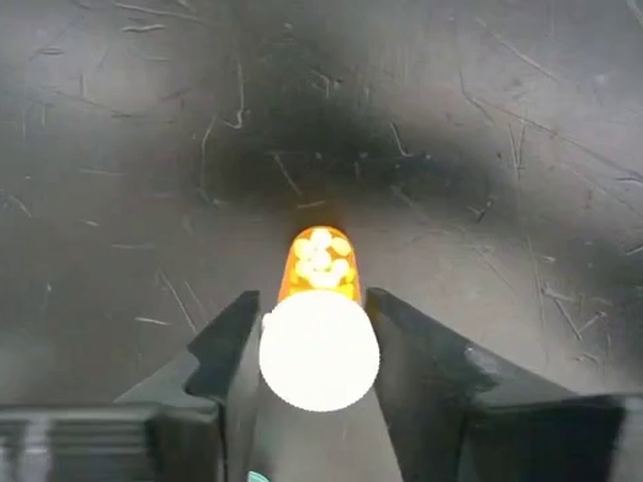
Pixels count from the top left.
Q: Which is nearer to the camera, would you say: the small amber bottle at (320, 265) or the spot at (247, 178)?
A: The small amber bottle at (320, 265)
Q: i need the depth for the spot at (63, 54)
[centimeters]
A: 13.7 cm
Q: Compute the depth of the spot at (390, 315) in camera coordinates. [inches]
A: 3.5 in
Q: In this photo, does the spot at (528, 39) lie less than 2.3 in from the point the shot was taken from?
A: No
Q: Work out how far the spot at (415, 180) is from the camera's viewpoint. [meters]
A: 0.146 m
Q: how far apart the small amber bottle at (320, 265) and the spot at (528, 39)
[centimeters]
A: 9.0 cm
